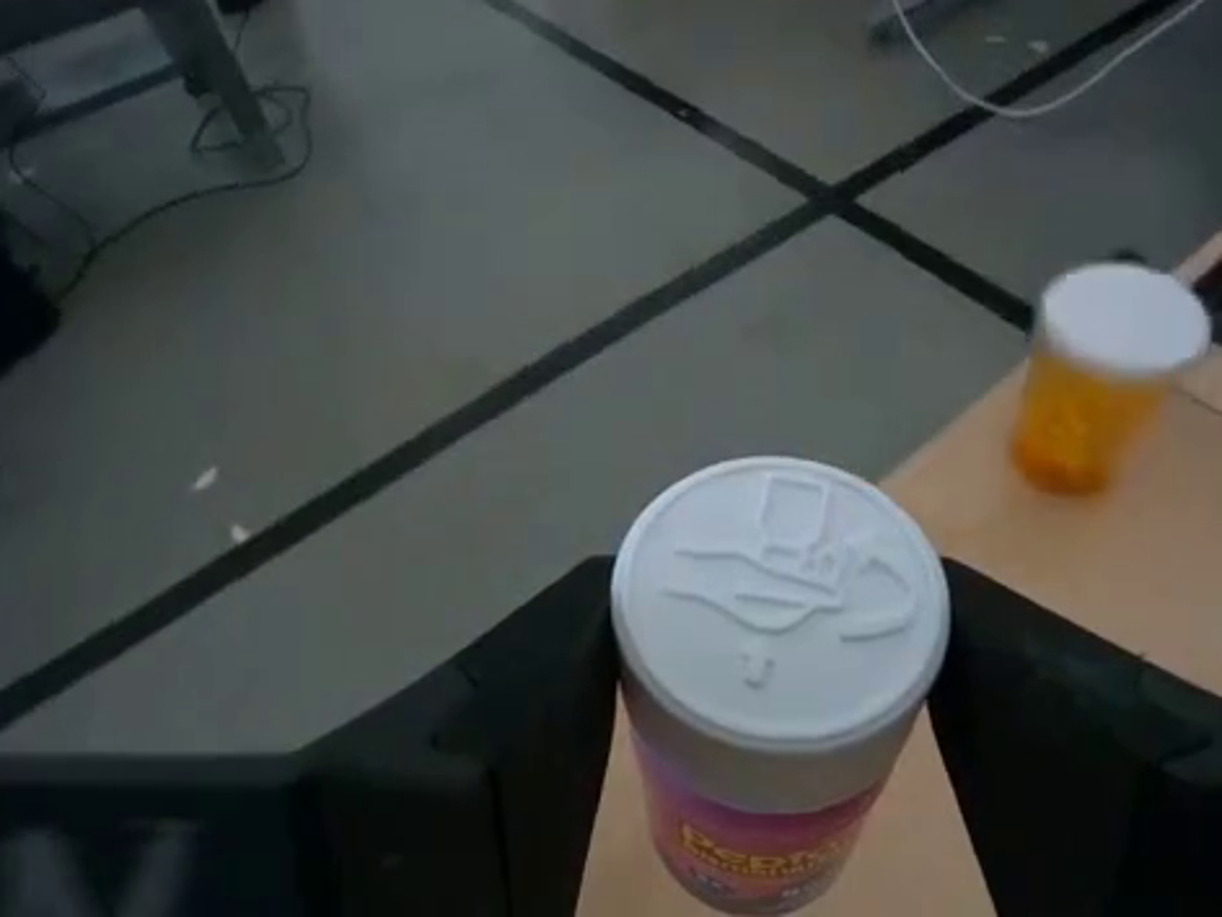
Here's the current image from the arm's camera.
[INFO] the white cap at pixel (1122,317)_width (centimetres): 4.5
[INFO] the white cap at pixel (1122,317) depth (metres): 0.242
